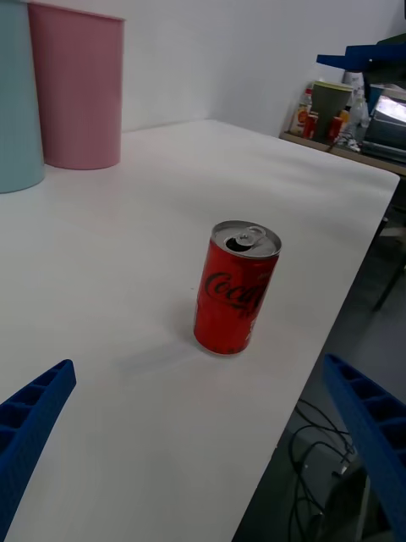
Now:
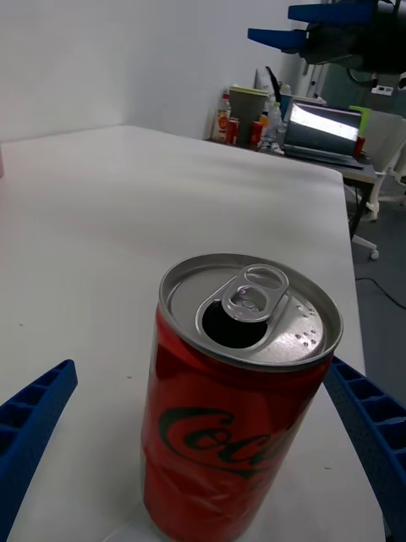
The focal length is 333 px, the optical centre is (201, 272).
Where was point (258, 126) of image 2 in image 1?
[337, 122]
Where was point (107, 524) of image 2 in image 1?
[176, 338]
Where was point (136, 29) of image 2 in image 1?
[230, 36]
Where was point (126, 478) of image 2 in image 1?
[186, 326]
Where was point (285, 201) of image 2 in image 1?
[330, 199]
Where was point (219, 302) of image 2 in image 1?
[234, 238]
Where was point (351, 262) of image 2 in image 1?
[365, 251]
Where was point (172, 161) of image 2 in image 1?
[244, 156]
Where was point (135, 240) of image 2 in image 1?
[206, 215]
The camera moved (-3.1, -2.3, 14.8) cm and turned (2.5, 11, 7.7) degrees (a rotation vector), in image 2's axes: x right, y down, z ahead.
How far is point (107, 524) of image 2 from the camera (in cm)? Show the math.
Same point in image 1: (176, 338)
Lens distortion: small
Without the rotation = (176, 338) rotated by (-2.5, -11, -7.7) degrees = (120, 363)
Parallax in y = 363 - 524 = -161 px
Pixels from centre = 363 - 272 = 91 px
Depth = (focal length × move down - pixels from centre × move ahead) / parallax = (333 × (-2.3) - 91 × 14.8) / (-161) = (-765.9 - 1346.8) / (-161) = -2112.7 / (-161) = 13.1 cm
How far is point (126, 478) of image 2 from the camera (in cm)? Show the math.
Same point in image 1: (186, 326)
Lens distortion: small
Without the rotation = (186, 326) rotated by (-2.5, -11, -7.7) degrees = (129, 349)
Parallax in y = 349 - 478 = -129 px
Pixels from centre = 349 - 272 = 77 px
Depth = (focal length × move down - pixels from centre × move ahead) / parallax = (333 × (-2.3) - 77 × 14.8) / (-129) = (-765.9 - 1139.6) / (-129) = -1905.5 / (-129) = 14.8 cm
